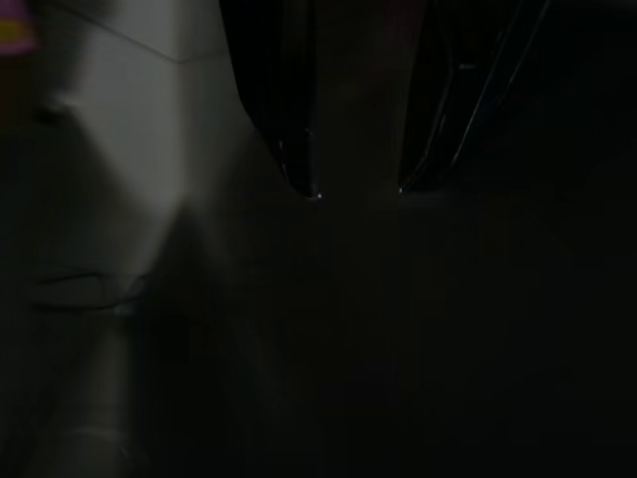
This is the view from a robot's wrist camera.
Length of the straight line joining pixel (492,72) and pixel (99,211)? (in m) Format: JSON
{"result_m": 0.909}
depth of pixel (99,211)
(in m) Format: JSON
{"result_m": 0.828}
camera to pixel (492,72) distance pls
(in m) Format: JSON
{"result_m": 0.066}
